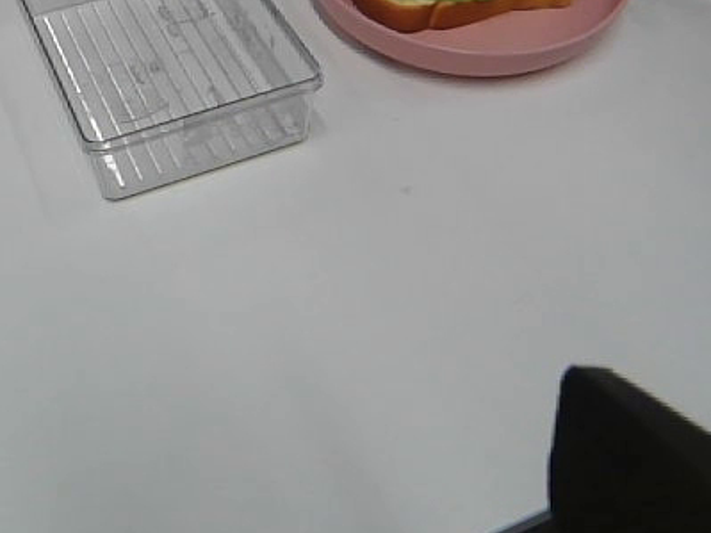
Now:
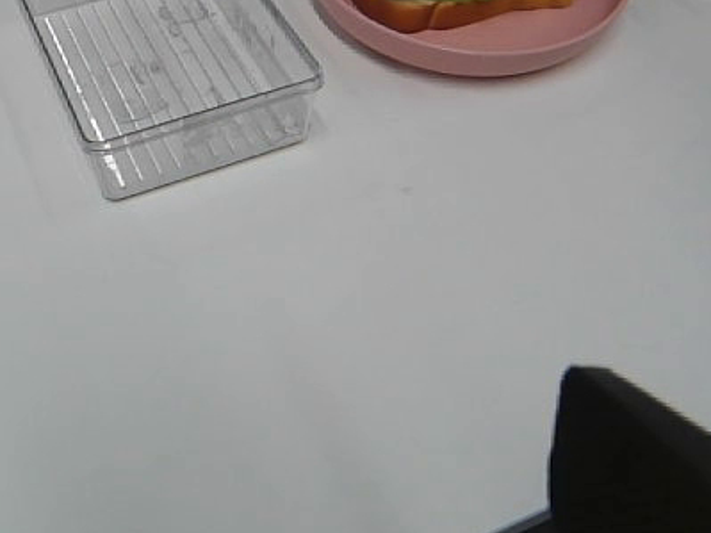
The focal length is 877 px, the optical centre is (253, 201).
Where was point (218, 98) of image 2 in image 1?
[217, 98]
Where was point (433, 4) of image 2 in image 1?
[433, 3]
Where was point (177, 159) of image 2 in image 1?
[176, 159]
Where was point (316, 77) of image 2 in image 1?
[316, 77]
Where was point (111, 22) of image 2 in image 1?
[110, 22]
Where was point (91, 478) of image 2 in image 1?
[91, 479]
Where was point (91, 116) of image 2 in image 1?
[91, 116]
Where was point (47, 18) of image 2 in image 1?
[46, 18]
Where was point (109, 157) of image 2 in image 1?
[109, 157]
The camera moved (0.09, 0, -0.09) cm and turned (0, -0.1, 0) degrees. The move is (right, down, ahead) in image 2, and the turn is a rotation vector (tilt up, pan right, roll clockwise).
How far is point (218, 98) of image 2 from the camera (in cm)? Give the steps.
In image 1: (217, 98)
Lens distortion: small
Without the rotation = (217, 98) rotated by (0, 0.1, 0) degrees = (219, 98)
Shift in x = 219 - 218 = 1 px, too small to triangulate
Estimated depth ≈ 52.3 cm
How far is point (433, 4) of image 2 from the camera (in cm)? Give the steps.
In image 1: (433, 3)
Lens distortion: small
Without the rotation = (433, 3) rotated by (0, 0.1, 0) degrees = (435, 3)
Shift in x = 435 - 433 = 2 px, too small to triangulate
Estimated depth ≈ 54.6 cm
